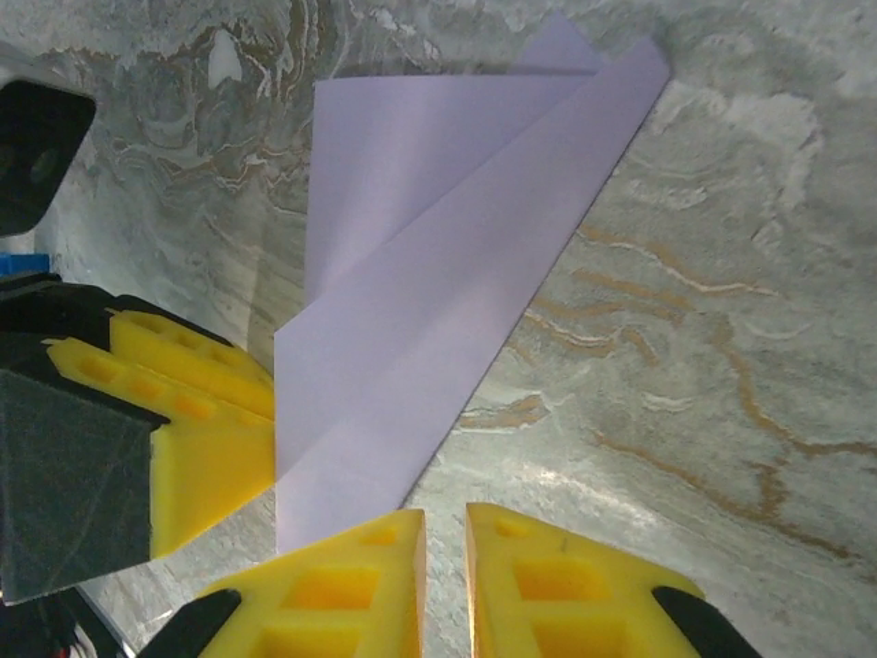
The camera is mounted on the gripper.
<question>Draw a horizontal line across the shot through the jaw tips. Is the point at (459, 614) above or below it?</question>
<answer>below</answer>
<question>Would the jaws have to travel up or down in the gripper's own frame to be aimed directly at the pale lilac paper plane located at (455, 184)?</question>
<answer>up</answer>
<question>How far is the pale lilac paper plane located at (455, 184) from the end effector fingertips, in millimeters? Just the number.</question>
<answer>74</answer>
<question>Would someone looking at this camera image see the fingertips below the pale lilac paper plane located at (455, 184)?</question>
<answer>yes</answer>
